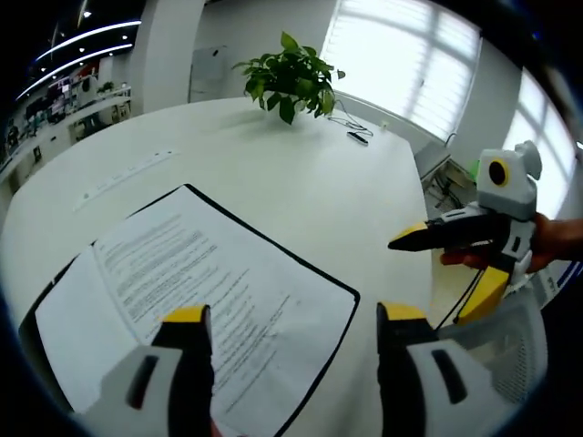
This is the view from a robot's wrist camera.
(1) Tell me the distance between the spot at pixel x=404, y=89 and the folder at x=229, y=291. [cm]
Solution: I get 238.1 cm.
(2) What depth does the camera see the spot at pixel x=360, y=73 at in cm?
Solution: The spot at pixel x=360, y=73 sits about 163.0 cm away.
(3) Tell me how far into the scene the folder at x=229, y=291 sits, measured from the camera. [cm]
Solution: 17.4 cm, roughly.
